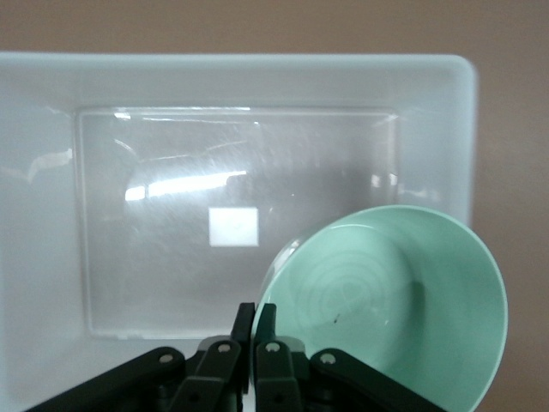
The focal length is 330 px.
Which is further into the scene, the surface at [473, 158] or the surface at [261, 318]? The farther one is the surface at [473, 158].
Where along the depth axis is the surface at [525, 286], counting from the camera? The surface at [525, 286] sits about 0.325 m away.
what is distance of the surface at [215, 48] to the camera The depth is 0.300 m.
